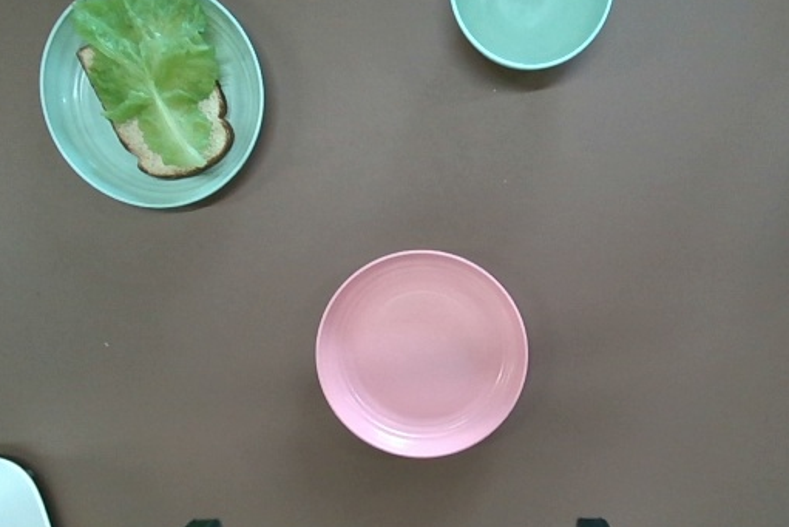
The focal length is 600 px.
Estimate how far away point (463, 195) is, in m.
0.561
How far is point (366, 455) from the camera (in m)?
0.598
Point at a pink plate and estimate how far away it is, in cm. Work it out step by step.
Position in the image: (422, 337)
Edge pixels: (317, 353), (527, 353)
Size in pixels = 527 - 317 = 210 px
True size ~ 19.6 cm
Depth = focal length * true size / size in pixels = 600 * 19.6 / 210 = 56.0 cm
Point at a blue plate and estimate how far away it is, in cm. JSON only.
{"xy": [85, 138], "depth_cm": 54.5}
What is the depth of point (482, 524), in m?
0.606
